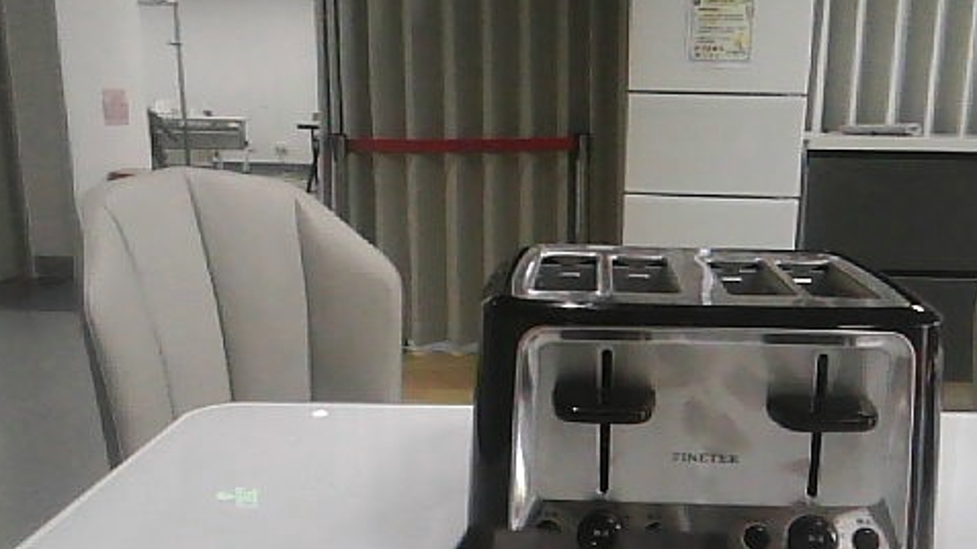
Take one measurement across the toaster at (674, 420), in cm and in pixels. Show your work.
Physical span: about 25.0 cm
Edge pixels: (477, 409), (937, 435)
Span in the image = sqrt((937 - 477)^2 + (435 - 409)^2) = 461 px
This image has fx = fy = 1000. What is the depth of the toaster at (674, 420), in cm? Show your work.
Distance = focal length * physical span / span in the image = 1000 * 25.0 / 461 = 54.2 cm
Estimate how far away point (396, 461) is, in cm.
80.1
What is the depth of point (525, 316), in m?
0.535
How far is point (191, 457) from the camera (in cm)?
80.1
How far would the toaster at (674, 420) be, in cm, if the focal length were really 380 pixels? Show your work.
Distance = focal length * physical span / span in the image = 380 * 25.0 / 461 = 20.6 cm
